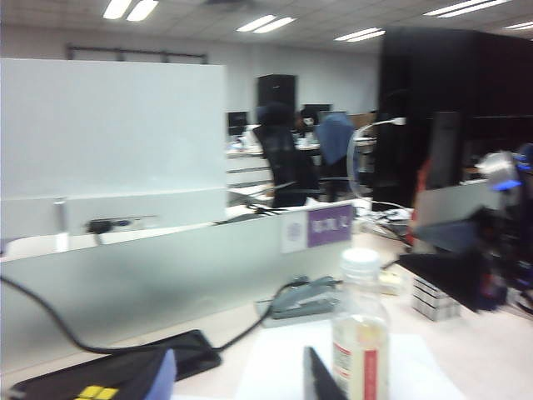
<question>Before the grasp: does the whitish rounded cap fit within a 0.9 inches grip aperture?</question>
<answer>nope</answer>
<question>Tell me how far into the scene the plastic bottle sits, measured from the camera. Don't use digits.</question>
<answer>sixteen inches</answer>
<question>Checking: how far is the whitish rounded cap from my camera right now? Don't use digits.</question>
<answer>sixteen inches</answer>
